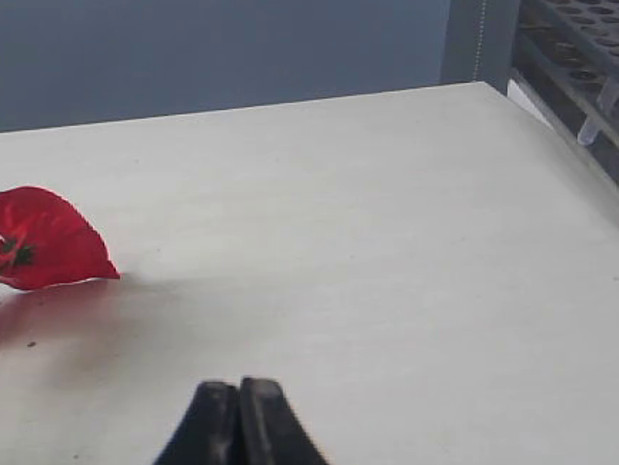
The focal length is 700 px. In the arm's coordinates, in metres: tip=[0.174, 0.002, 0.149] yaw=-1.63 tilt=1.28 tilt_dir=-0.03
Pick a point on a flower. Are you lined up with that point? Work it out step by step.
Flower: pixel (30, 235)
Where the gripper would land if lowered vertically: below the image
Gap right in the image ≈ -0.124 m
Gap up in the image ≈ 0.240 m
Image right, in the arm's axes = (cos(yaw), sin(yaw)) = (cos(-1.63), sin(-1.63)) = (-0.059, -0.998)
Image up, in the arm's axes = (-sin(yaw), cos(yaw)) = (0.998, -0.059)
Move = gap right × image right + gap up × image up = -0.124 × (-0.059, -0.998) + 0.240 × (0.998, -0.059) = (0.247, 0.110) m
Target = tip + move = (0.174, 0.002) + (0.247, 0.110) = (0.421, 0.112) m
Length of the move = √(0.247² + 0.110²) = 0.270 m
Lined up (within 0.02 m)? 0.270 ≥ 0.02, so no
